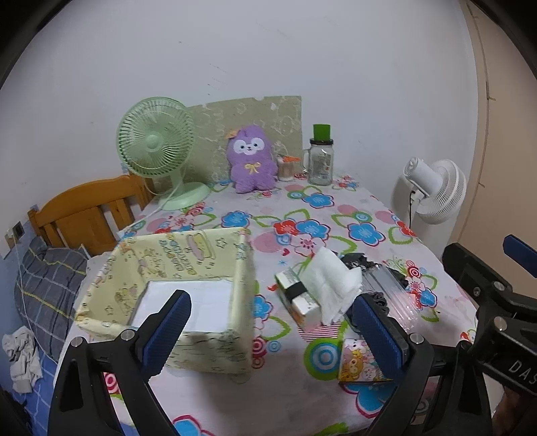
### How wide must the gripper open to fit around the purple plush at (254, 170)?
12.5 cm

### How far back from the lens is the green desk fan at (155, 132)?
38.8 cm

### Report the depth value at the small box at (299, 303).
21.7 cm

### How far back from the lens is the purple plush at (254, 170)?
57.2 cm

